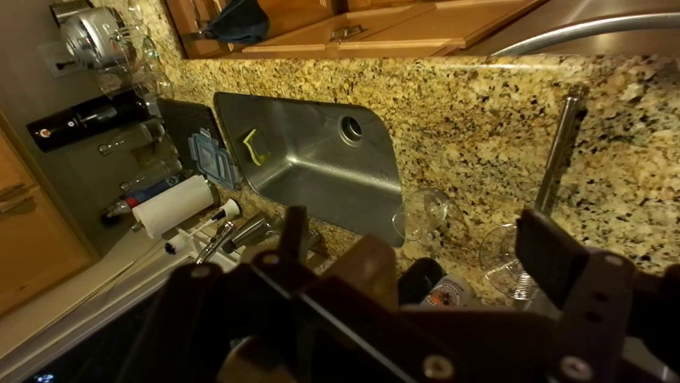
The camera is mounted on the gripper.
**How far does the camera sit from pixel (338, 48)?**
approx. 1.005 m

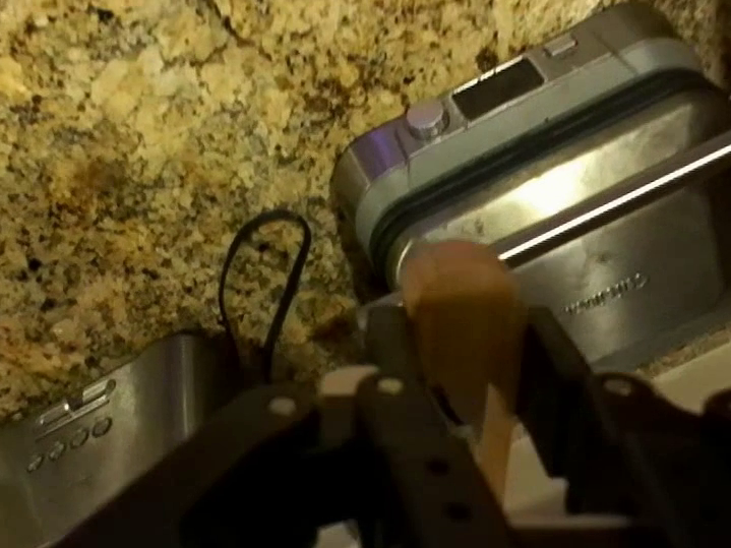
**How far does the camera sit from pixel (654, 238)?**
approx. 0.564 m

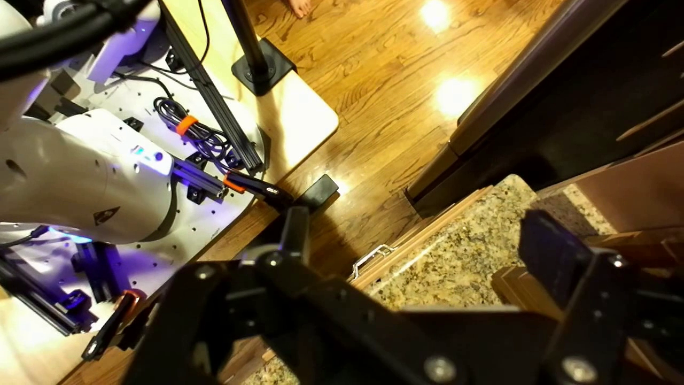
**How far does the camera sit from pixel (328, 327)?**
approx. 0.086 m

